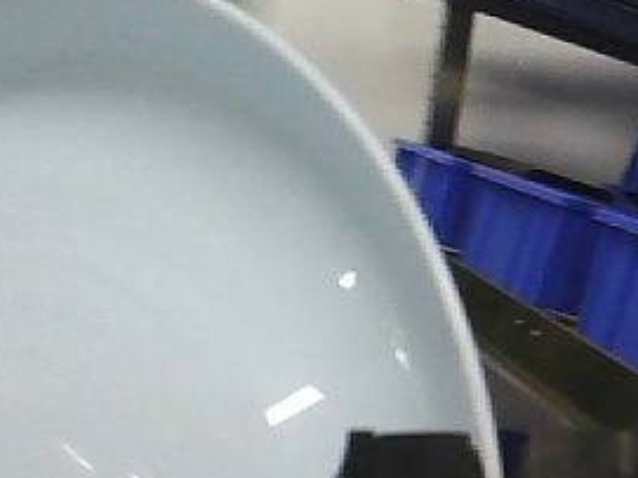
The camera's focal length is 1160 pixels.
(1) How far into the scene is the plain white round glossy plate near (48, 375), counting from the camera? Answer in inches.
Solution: 7.4 inches
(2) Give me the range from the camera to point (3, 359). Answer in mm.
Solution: 192 millimeters
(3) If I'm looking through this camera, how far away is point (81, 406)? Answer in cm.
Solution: 18.5 centimeters
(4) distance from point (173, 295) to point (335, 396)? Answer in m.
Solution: 0.031 meters
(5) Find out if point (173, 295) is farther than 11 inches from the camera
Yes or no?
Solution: no
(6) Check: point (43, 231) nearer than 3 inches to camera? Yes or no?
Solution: no
